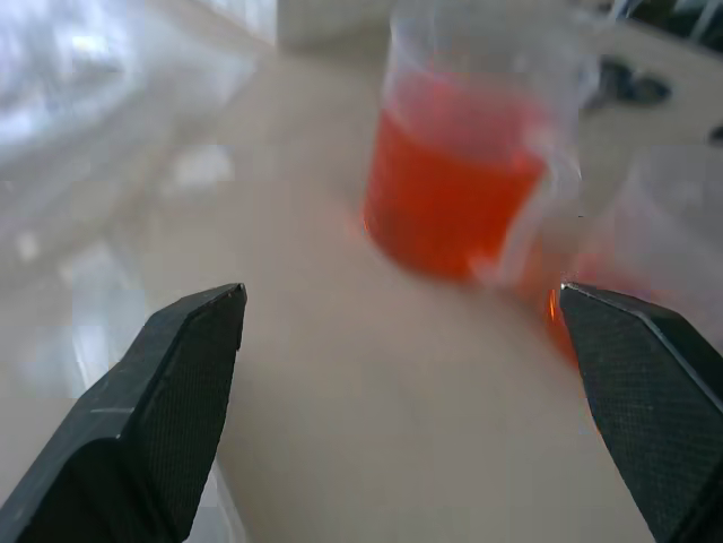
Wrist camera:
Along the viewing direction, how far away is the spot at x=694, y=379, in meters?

Around 0.062 m.

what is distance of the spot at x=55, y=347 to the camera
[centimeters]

Roughly 16.7 cm.

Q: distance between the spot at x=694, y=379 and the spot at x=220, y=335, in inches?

About 3.0 in, straight-line.

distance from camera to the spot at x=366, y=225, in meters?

Estimated at 0.243 m.

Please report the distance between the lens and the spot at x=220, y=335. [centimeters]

I'd say 8.4 cm.

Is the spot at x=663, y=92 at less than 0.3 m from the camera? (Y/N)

N.

